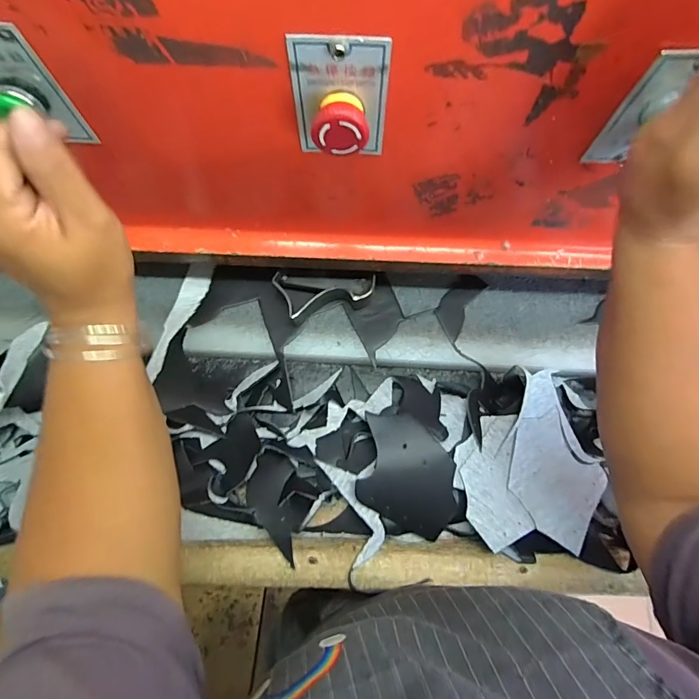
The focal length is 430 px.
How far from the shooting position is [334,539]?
16.69 inches

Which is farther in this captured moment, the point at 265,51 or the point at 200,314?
the point at 200,314

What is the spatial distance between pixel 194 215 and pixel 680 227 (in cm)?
46.8

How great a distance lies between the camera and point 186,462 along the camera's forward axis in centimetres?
46.6

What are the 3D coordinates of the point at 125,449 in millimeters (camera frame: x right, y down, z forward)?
(-144, 64, 277)

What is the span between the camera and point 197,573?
39.9 centimetres

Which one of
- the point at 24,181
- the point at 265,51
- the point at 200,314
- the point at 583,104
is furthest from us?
the point at 200,314

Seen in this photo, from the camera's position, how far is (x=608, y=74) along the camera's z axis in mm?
261

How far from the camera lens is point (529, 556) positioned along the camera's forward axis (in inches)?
16.22

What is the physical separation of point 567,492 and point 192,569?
37.6cm

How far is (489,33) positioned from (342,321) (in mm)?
309

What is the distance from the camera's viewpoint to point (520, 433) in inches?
18.24

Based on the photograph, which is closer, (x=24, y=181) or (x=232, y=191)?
(x=24, y=181)

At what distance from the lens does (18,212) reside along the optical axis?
0.716 feet

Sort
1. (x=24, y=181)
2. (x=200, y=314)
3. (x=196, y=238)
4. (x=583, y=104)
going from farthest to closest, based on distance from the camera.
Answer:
(x=200, y=314) > (x=196, y=238) > (x=583, y=104) > (x=24, y=181)

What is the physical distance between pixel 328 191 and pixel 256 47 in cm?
27.7

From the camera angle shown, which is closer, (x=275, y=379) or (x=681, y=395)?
(x=681, y=395)

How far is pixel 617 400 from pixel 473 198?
20.1cm

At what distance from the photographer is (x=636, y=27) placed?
9.13 inches

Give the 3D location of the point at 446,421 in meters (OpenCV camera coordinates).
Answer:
(0.107, 0.079, 0.472)

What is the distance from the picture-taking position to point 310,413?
492mm

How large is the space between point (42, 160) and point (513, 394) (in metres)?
0.473

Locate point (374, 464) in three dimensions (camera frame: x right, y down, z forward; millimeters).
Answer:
(26, 120, 449)
